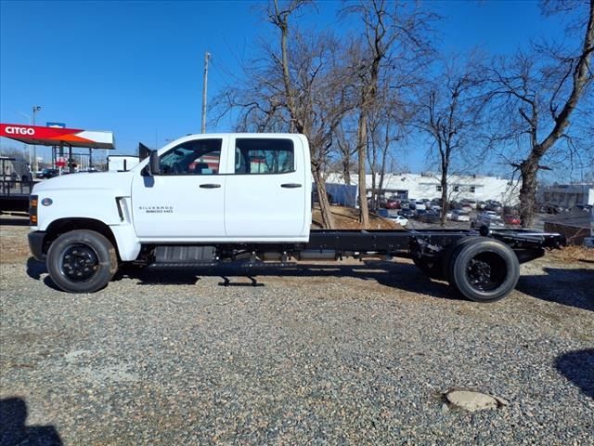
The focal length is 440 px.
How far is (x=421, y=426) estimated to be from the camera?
9.93 feet

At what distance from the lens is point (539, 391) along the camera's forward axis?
140 inches

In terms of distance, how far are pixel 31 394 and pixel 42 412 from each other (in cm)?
35

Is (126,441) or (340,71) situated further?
(340,71)

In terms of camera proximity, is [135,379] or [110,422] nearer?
[110,422]

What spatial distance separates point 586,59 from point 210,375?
13.8 metres

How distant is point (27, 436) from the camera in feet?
9.30

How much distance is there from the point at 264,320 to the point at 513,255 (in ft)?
12.0

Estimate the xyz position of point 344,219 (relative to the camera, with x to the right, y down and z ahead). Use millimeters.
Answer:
(2201, -150, 20234)

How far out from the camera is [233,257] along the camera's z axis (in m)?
6.56

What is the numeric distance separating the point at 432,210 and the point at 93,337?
158 ft

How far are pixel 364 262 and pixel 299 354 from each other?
13.0 ft

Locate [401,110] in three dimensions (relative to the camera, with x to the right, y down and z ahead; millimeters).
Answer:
(3695, -3991, 15555)

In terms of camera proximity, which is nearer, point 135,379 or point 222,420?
point 222,420

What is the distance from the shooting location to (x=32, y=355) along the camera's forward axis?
13.6 ft

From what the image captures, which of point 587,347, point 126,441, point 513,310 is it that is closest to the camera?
point 126,441

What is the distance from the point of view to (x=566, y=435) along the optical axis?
2936mm

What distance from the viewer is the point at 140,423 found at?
3023 millimetres

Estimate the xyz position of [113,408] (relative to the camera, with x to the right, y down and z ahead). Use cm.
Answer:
(-134, 136, 322)

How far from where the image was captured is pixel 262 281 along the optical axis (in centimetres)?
726

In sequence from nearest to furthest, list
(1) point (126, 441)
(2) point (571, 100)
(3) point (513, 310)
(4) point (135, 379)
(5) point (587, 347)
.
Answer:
(1) point (126, 441)
(4) point (135, 379)
(5) point (587, 347)
(3) point (513, 310)
(2) point (571, 100)

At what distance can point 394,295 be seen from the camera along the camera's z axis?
6.53m

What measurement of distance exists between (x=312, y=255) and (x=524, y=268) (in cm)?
502
